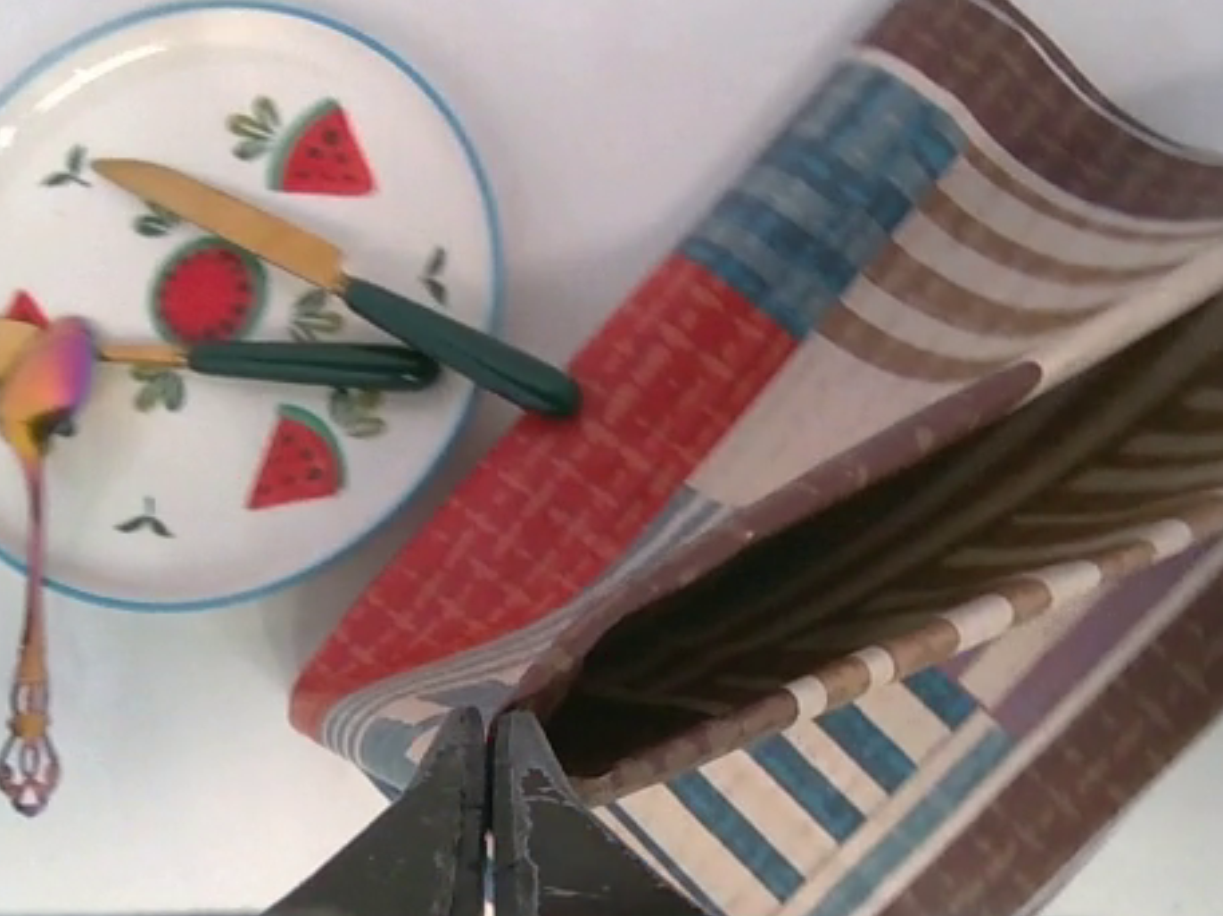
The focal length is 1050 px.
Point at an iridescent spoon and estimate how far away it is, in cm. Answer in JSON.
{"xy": [44, 392], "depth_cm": 34.0}
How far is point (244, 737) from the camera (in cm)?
33.5
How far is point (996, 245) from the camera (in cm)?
30.3
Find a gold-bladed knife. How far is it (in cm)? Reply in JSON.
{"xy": [493, 365], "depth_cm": 30.7}
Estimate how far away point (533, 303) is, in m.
0.339
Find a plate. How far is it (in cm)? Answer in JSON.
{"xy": [196, 488], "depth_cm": 34.3}
